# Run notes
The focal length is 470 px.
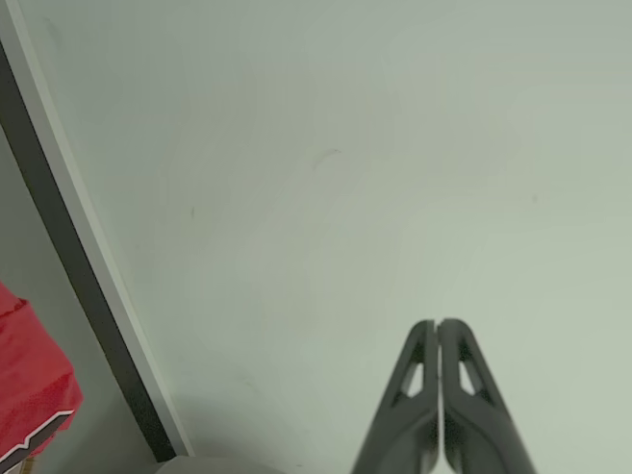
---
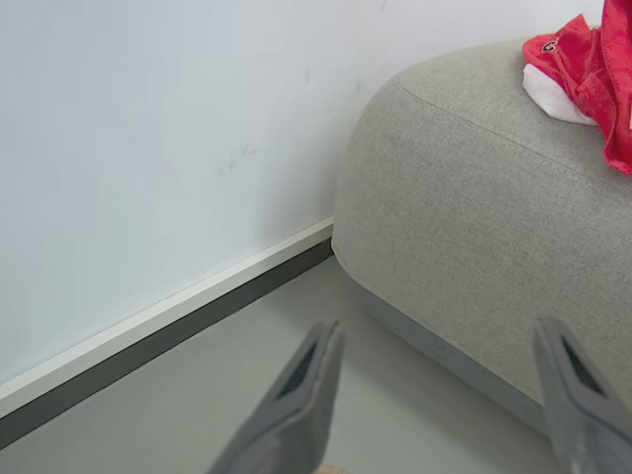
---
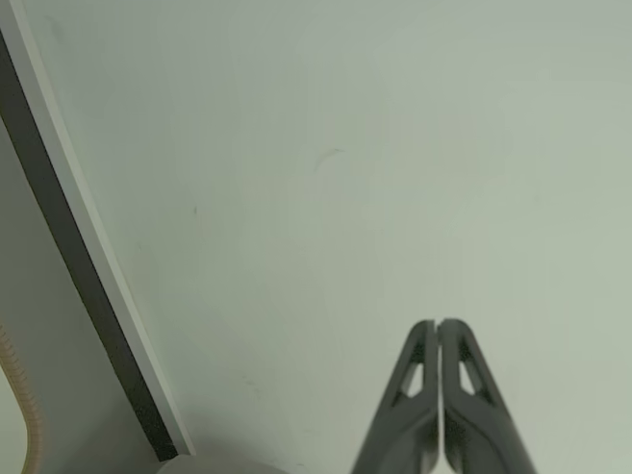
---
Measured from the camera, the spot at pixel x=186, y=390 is 31.7 inches away.
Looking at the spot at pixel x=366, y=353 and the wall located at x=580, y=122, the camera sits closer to the wall located at x=580, y=122.
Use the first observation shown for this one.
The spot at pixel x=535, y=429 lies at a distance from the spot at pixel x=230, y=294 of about 20.5 inches.
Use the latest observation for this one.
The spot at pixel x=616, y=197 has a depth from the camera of 19.7 inches.
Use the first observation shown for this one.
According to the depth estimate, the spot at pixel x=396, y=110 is 20.6 inches from the camera.
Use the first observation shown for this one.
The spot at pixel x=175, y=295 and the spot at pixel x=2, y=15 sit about 14.2 inches from each other.
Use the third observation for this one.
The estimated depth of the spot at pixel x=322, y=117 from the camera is 21.6 inches.
